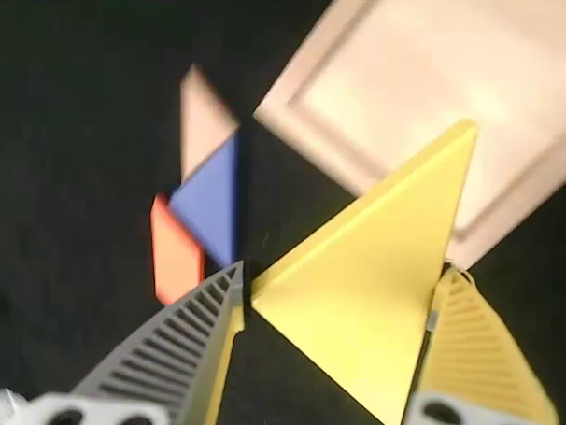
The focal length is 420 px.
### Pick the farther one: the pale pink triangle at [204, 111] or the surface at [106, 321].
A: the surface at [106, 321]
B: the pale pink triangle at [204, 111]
A

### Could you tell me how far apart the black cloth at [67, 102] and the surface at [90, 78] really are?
1.9 cm

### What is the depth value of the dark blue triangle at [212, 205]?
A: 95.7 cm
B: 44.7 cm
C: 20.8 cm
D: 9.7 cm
C

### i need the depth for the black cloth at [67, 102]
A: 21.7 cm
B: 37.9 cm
A

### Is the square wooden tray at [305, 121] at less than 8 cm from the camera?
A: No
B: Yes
A

